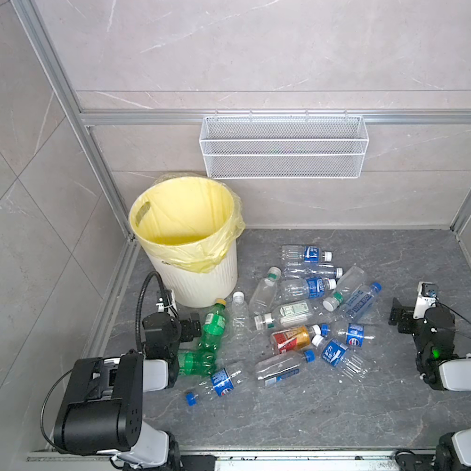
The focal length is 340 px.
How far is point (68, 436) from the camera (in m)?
0.44
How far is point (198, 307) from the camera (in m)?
1.03
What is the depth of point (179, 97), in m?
0.91
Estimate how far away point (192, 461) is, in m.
0.77
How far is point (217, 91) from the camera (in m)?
0.89
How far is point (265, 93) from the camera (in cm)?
90.0
